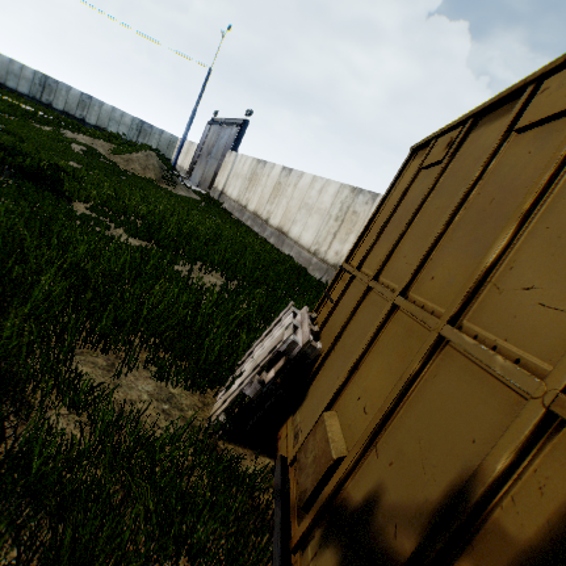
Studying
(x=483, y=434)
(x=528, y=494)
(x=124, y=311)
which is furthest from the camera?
(x=124, y=311)

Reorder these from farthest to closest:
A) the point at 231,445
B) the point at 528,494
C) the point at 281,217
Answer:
the point at 281,217 → the point at 231,445 → the point at 528,494

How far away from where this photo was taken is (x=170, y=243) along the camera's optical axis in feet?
34.6

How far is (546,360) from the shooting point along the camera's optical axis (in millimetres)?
1502

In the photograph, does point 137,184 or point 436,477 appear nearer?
point 436,477

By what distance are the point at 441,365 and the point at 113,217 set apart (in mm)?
9809

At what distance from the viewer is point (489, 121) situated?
135 inches

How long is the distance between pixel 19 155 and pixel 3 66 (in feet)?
135

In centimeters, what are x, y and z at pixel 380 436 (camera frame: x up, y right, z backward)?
(-80, 49, -224)

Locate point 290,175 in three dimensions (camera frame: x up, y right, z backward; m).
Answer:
(5.27, 0.28, -20.97)

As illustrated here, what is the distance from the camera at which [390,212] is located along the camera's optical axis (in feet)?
15.2

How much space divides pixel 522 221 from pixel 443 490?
4.17ft

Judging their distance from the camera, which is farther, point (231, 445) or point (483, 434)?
point (231, 445)

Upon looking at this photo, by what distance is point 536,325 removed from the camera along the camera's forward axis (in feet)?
5.41

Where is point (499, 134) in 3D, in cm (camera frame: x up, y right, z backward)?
(95, 137, -291)

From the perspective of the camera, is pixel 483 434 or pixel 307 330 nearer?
pixel 483 434

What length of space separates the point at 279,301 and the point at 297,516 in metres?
7.66

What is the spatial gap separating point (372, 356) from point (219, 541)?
1.61 metres

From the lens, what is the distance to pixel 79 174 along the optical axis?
13.9 m

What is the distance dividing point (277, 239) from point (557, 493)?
18.9m

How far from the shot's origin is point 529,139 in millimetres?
2581

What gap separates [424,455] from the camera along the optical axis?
181 cm

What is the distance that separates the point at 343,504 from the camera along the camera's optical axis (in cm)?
219
